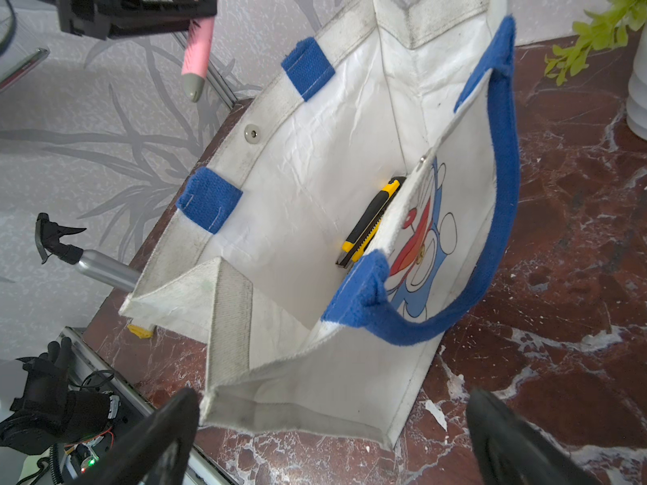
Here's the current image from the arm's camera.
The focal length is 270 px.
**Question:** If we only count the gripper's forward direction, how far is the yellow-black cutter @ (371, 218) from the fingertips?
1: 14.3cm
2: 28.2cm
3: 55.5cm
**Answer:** 2

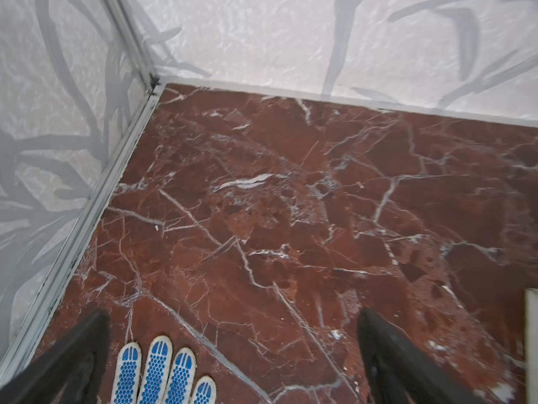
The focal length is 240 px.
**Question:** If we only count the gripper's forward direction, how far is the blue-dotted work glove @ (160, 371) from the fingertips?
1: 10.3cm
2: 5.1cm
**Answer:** 1

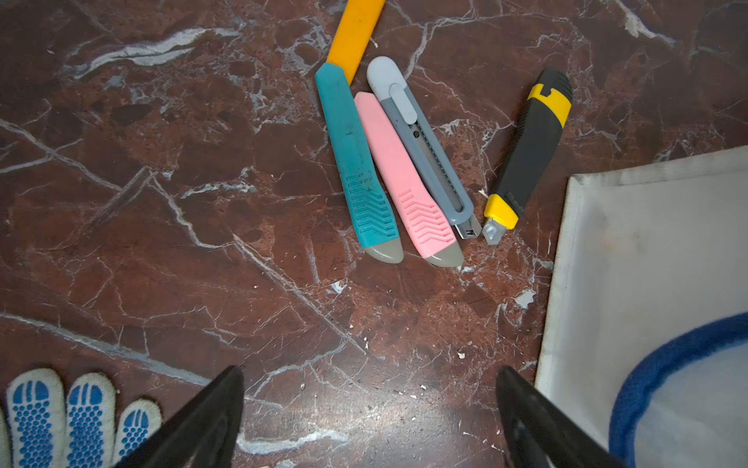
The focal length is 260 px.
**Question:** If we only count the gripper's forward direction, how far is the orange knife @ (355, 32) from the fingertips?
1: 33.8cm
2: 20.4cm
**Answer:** 2

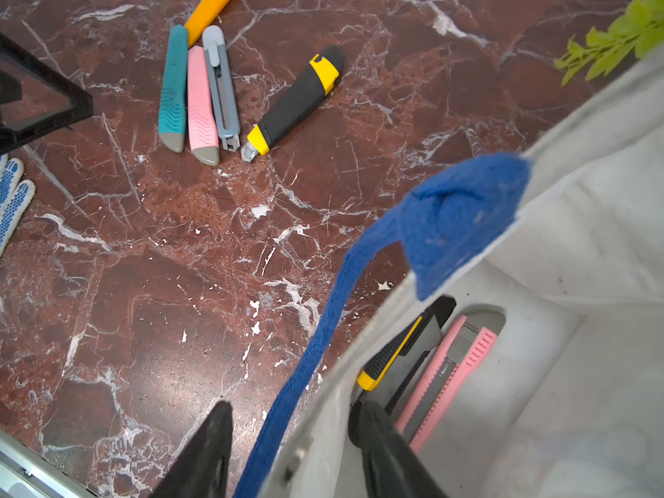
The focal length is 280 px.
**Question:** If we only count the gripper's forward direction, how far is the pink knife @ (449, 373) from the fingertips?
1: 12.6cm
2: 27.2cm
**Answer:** 1

